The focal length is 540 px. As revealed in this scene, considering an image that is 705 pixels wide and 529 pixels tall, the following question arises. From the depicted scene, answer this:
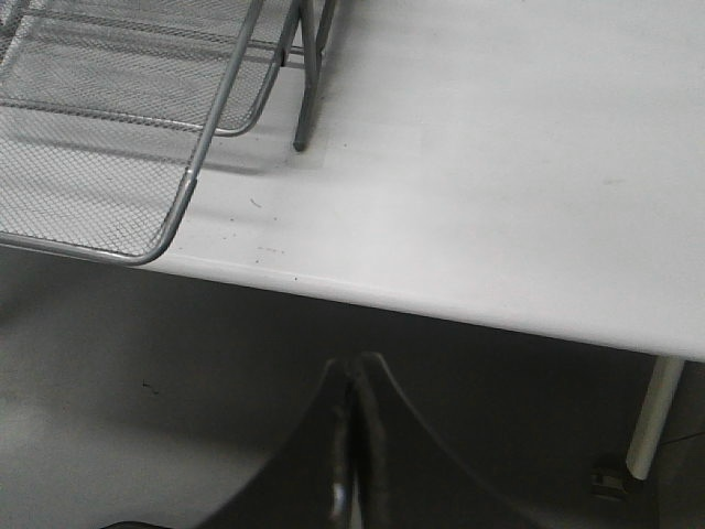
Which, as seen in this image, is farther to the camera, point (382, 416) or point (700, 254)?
point (700, 254)

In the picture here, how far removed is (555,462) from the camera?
100.5 cm

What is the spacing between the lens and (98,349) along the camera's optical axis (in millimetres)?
1177

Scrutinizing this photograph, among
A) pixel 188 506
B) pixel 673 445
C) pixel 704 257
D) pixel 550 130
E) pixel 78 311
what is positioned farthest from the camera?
pixel 78 311

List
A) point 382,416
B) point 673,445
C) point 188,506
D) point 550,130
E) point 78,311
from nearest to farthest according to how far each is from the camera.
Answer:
1. point 382,416
2. point 550,130
3. point 673,445
4. point 188,506
5. point 78,311

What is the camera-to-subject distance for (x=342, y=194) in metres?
0.418

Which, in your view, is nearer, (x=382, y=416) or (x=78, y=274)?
(x=382, y=416)

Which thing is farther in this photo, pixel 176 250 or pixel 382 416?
pixel 176 250

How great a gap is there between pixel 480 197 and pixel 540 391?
74.0 centimetres

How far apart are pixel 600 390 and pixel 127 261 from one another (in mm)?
950

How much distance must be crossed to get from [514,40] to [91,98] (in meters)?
0.368

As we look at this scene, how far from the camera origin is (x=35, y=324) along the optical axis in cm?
121.1

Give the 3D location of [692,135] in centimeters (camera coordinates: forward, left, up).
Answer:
(43.5, -27.3, 9.3)

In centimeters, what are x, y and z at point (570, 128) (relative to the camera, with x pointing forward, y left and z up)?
(44.1, -17.8, 10.0)

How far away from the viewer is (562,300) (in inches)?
14.81

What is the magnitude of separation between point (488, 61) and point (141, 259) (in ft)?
1.108

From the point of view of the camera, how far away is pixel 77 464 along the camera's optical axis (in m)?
1.080

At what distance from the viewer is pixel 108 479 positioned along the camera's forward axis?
1063mm

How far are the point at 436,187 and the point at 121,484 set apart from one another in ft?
3.134

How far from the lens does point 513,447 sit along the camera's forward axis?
1.021 meters

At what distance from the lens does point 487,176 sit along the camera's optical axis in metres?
0.422

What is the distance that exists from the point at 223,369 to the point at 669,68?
0.964m

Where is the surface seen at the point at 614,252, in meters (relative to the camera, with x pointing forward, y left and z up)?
(0.391, -0.190, -0.001)
